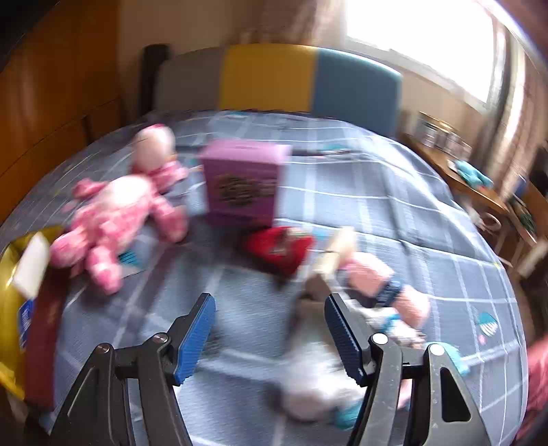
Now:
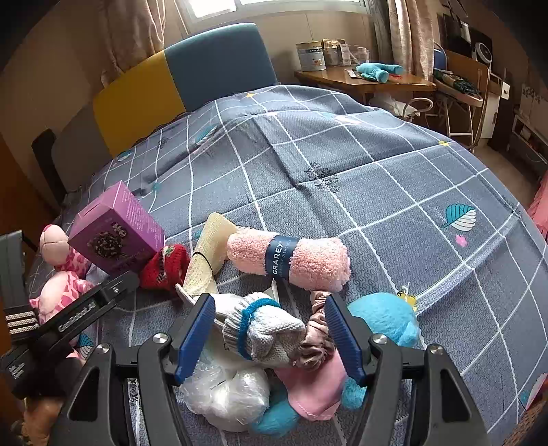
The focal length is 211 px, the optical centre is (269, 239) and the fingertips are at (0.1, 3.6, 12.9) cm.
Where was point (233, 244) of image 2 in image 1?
[360, 261]
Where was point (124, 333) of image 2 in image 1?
[204, 282]
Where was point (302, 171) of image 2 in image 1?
[406, 232]
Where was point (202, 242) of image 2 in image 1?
[340, 247]
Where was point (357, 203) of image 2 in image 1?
[434, 278]
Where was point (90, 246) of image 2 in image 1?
[219, 179]
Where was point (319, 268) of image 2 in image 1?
[413, 311]
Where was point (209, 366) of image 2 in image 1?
[326, 352]
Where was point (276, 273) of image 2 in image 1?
[380, 300]
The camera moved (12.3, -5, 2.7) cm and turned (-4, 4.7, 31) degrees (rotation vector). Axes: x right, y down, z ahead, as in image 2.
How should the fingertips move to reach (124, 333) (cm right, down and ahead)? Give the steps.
Same point in image 1: (204, 282)
Lens distortion: too large to triangulate
Depth by eye: about 20.4 cm
Right of the camera: about -18.6 cm
Down from the camera: about 12.1 cm
From the fingertips = (right, down, depth) - fingertips = (-18.6, 12.1, 20.4) - (0.1, 3.6, 12.9) = (-18.7, 8.5, 7.5) cm
Between the fingers? no
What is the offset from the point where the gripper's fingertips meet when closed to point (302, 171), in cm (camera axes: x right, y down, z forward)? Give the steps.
Same point in image 1: (406, 232)
Lens distortion: too large to triangulate
Depth by eye: about 30.8 cm
Right of the camera: about 5.2 cm
Down from the camera: about -10.4 cm
From the fingertips = (right, down, depth) - fingertips = (5.2, -10.4, 30.8) - (0.1, 3.6, 12.9) = (5.1, -14.0, 17.9) cm
Between the fingers? no
